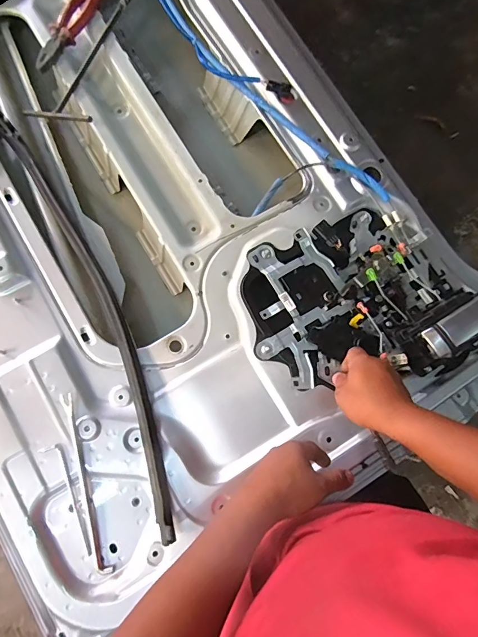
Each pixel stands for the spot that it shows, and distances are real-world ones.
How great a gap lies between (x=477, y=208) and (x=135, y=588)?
168.9cm

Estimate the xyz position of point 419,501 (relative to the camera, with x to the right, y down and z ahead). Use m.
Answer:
(0.318, 0.326, 0.688)

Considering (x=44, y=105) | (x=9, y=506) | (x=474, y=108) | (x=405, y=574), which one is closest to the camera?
(x=405, y=574)

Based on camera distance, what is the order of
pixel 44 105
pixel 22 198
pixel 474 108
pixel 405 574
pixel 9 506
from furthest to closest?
1. pixel 474 108
2. pixel 44 105
3. pixel 22 198
4. pixel 9 506
5. pixel 405 574

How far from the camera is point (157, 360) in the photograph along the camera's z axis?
23.67 inches

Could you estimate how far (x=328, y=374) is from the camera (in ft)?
1.975

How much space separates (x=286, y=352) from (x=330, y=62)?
1722 millimetres

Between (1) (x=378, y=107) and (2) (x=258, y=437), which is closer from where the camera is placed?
(2) (x=258, y=437)

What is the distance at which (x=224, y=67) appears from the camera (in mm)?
715

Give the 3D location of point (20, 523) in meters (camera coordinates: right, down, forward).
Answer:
(-0.303, 0.284, 0.512)

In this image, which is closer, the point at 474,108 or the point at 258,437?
the point at 258,437

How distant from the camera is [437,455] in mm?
427

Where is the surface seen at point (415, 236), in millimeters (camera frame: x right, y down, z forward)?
(292, -135, 665)

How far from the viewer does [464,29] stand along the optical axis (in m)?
1.602

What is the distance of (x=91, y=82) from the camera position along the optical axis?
716 millimetres

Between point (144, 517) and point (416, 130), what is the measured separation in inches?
70.54

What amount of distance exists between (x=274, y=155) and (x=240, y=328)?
356 millimetres

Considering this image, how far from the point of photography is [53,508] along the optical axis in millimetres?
528

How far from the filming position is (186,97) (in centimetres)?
77.7

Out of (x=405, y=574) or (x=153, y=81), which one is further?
(x=153, y=81)

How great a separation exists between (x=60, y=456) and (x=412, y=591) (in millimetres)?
475

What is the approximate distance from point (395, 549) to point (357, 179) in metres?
0.558

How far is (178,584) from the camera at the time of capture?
335 mm
